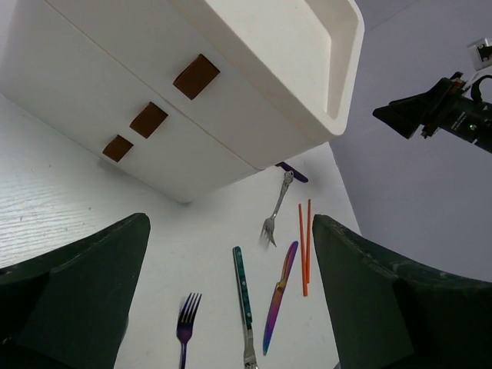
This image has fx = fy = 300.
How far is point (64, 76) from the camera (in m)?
0.274
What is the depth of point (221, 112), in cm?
27.3
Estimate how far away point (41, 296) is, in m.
0.072
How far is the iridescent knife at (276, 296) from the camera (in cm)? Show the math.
Physical span ~ 20.1 cm
Opposite edges: (262, 348), (293, 241)
Apparent span = sqrt((293 - 262)**2 + (348 - 241)**2) = 111 px
Depth = focal length * physical span / apparent span = 300 * 20.1 / 111 = 54.3 cm
